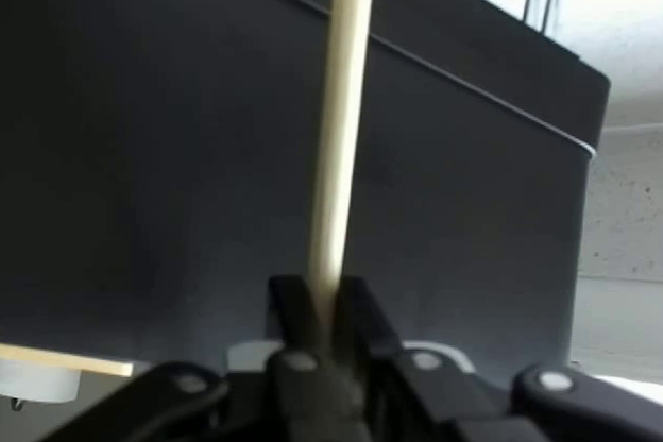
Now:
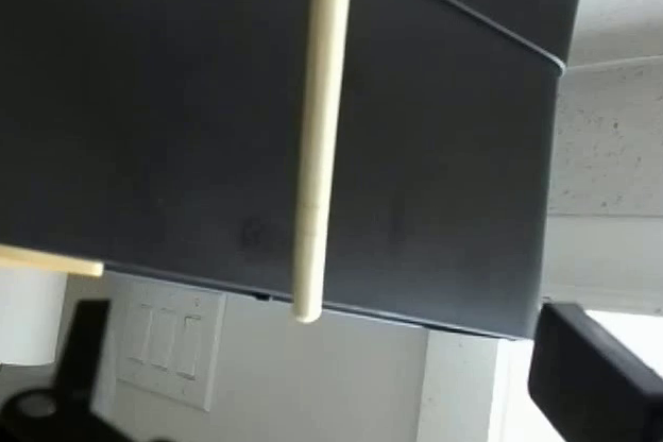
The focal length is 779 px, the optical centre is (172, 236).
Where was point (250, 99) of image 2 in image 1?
[280, 197]
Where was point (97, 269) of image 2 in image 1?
[126, 369]
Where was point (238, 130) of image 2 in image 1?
[268, 228]
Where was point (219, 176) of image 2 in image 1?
[248, 275]
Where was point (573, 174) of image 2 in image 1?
[603, 237]
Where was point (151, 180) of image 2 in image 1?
[181, 280]
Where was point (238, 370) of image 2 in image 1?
hidden
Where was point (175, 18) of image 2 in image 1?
[210, 122]
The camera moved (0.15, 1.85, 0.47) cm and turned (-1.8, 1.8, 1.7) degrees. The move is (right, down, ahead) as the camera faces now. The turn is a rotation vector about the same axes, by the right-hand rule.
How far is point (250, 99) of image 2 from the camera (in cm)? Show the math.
Same point in image 1: (280, 197)
Lens distortion: small
Corrected for the turn = (280, 197) rotated by (1.8, -1.8, -1.7) degrees = (254, 170)
Shift in y = 170 - 99 = 71 px
Pixels from centre = 170 - 236 = -66 px
Depth = (focal length × move down - pixels from centre × move ahead) / shift = (779 × 1.85 - (-66) × 0.47) / 71 = (1441.15 - (-31.02)) / 71 = 1472.17 / 71 = 20.7 cm
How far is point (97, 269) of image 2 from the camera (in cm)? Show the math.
Same point in image 1: (126, 369)
Lens distortion: small
Corrected for the turn = (126, 369) rotated by (1.8, -1.8, -1.7) degrees = (105, 346)
Shift in y = 346 - 269 = 77 px
Pixels from centre = 346 - 236 = 110 px
Depth = (focal length × move down - pixels from centre × move ahead) / shift = (779 × 1.85 - 110 × 0.47) / 77 = (1441.15 - 51.7) / 77 = 1389.45 / 77 = 18.0 cm
